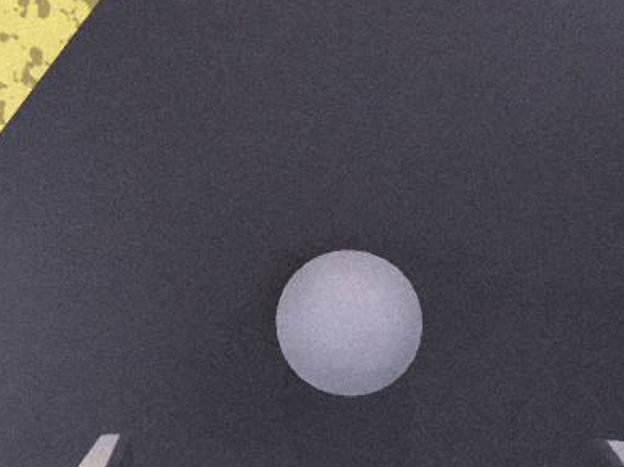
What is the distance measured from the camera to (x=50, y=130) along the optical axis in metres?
0.197

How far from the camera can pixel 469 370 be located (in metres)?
0.212

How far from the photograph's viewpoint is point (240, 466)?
0.205 metres

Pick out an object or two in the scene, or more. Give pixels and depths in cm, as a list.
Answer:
- ball (349, 322): 16.8 cm

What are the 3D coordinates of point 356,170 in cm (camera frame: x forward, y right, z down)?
(20.7, 1.3, -1.9)

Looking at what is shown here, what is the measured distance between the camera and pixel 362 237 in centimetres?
20.7

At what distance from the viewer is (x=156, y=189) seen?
0.659 ft

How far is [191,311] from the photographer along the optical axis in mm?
203

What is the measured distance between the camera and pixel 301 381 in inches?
8.13

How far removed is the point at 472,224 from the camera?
211mm
